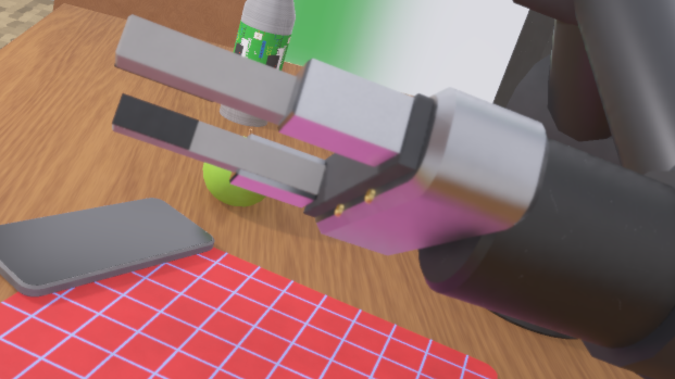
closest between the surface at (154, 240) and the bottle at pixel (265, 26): The surface at (154, 240)
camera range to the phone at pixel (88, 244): 0.492m
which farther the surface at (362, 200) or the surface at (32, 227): The surface at (32, 227)
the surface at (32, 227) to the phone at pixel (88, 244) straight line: 0.039m
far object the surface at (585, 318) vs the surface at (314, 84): The surface at (585, 318)
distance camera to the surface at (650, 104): 0.360m
